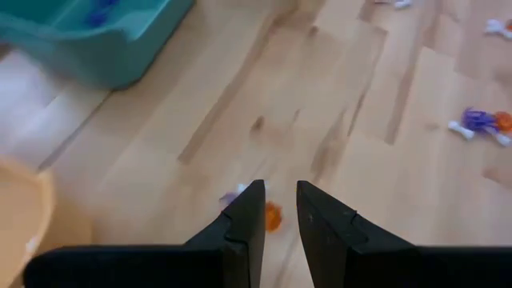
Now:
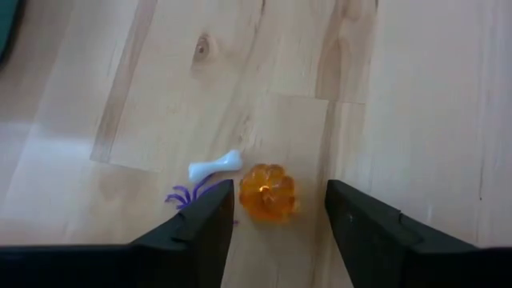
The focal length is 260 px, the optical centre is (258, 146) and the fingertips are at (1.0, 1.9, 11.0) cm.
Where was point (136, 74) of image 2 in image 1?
[216, 125]
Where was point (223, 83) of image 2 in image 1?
[265, 146]
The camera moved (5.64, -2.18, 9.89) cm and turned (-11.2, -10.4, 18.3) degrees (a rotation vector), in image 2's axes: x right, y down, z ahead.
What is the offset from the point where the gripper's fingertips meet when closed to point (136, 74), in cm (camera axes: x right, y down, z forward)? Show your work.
Match in image 1: (216, 125)
Lens distortion: small
With the camera's turn undone = (216, 125) rotated by (11.2, 10.4, -18.3) degrees = (250, 81)
Disparity in x = 250 - 136 = 114 px
Pixels from centre = 250 - 258 = -8 px
Depth = (focal length * move right - pixels from centre * move ahead) / disparity = (260 * 5.64 - (-8) * 9.89) / 114 = (1466.4 - (-79.12)) / 114 = 1545.52 / 114 = 13.6 cm
Right of the camera = (x - centre x) * depth / focal length = (136 - 258) * 13.6 / 260 = -6.4 cm
Down from the camera = (y - centre y) * depth / focal length = (74 - 146) * 13.6 / 260 = -3.8 cm
Offset = (right, down, depth) - fingertips = (-6.4, -3.8, 13.6) - (1.0, 1.9, 11.0) = (-7.4, -5.7, 2.6) cm
Would closing now pinch that exact spot? no
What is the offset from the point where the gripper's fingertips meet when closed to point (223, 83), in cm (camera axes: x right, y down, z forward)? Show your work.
Match in image 1: (265, 146)
Lens distortion: small
With the camera's turn undone = (265, 146) rotated by (11.2, 10.4, -18.3) degrees = (304, 85)
Disparity in x = 304 - 223 = 81 px
Pixels from centre = 304 - 258 = 46 px
Depth = (focal length * move right - pixels from centre * move ahead) / disparity = (260 * 5.64 - 46 * 9.89) / 81 = (1466.4 - 454.94) / 81 = 1011.46 / 81 = 12.5 cm
Right of the camera = (x - centre x) * depth / focal length = (223 - 258) * 12.5 / 260 = -1.7 cm
Down from the camera = (y - centre y) * depth / focal length = (83 - 146) * 12.5 / 260 = -3.0 cm
Offset = (right, down, depth) - fingertips = (-1.7, -3.0, 12.5) - (1.0, 1.9, 11.0) = (-2.7, -4.9, 1.5) cm
Would closing now pinch that exact spot? no
